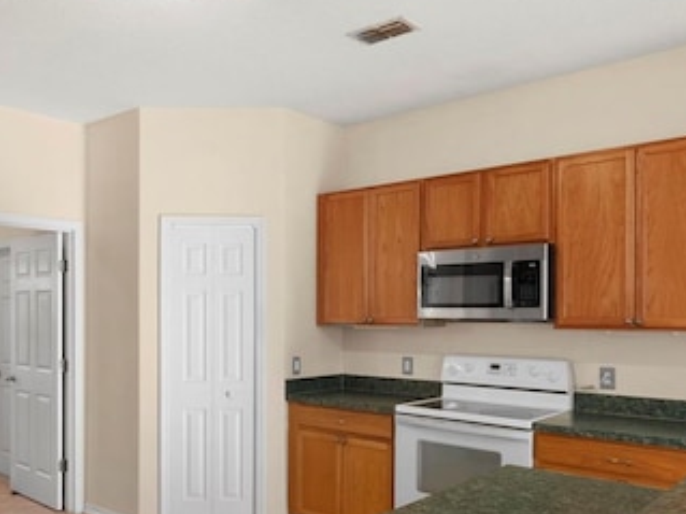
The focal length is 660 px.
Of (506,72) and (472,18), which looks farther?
(506,72)

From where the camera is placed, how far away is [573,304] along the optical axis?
11.7ft

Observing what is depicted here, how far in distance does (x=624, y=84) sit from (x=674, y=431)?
5.80 ft

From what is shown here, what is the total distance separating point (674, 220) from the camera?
11.0ft

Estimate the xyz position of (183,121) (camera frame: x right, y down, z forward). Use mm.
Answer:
(-1027, -851, 4212)

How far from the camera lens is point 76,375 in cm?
430

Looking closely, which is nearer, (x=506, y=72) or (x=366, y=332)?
(x=506, y=72)

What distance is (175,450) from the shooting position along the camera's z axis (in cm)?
404

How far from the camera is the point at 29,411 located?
4578 mm

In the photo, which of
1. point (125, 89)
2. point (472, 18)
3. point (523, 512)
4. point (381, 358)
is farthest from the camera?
point (381, 358)

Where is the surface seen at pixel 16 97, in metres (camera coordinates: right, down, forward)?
(-2.01, -0.98, 3.92)

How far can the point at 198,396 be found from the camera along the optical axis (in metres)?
4.10

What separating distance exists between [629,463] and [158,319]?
2669mm

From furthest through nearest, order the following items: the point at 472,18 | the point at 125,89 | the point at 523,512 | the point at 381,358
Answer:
1. the point at 381,358
2. the point at 125,89
3. the point at 472,18
4. the point at 523,512

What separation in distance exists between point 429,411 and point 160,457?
67.3 inches

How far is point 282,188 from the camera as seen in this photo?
4292 mm

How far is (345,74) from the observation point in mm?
3803

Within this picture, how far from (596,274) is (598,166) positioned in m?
0.53

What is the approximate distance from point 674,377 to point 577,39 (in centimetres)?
171

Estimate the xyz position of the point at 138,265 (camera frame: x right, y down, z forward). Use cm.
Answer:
(-130, 6, 407)

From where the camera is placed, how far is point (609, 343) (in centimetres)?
375

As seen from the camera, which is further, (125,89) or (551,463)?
(125,89)

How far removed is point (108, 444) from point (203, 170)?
6.29 ft
